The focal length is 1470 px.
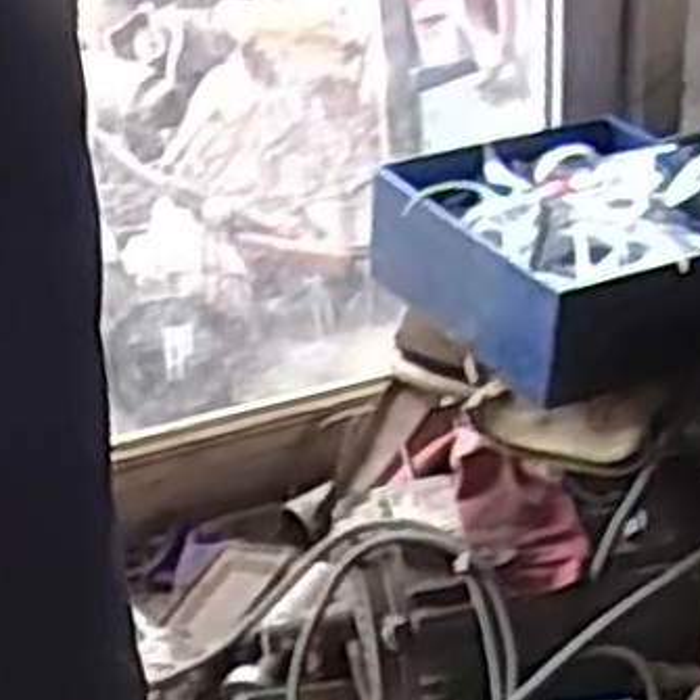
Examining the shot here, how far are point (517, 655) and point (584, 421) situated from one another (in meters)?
0.180

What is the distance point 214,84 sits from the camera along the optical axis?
6.554 ft

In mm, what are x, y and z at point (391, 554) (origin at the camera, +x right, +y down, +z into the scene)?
(29, 143, 1019)

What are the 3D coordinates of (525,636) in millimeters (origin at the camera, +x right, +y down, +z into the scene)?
(120, 196, 1001)

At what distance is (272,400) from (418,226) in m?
0.338

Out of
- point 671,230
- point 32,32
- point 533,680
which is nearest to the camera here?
point 32,32

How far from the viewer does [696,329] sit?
1152mm

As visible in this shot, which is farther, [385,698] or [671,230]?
[671,230]

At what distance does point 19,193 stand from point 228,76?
4.876 ft

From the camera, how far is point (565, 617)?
1.008 m

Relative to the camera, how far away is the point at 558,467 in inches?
41.79

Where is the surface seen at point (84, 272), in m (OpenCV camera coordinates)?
(-0.099, -0.029, 0.550)

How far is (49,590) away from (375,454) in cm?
62.2

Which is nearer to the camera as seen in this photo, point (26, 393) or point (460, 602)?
point (26, 393)

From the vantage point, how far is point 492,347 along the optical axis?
106.1cm

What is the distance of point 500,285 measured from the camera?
103.8 centimetres

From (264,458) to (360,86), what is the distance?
0.716 m

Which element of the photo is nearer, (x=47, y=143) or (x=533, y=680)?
(x=47, y=143)

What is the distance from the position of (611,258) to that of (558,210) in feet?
0.224

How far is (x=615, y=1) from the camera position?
1.310 meters

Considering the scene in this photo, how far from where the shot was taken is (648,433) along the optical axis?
3.382 feet

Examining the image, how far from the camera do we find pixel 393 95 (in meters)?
1.881

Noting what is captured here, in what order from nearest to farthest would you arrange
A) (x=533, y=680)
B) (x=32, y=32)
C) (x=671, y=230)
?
(x=32, y=32) → (x=533, y=680) → (x=671, y=230)
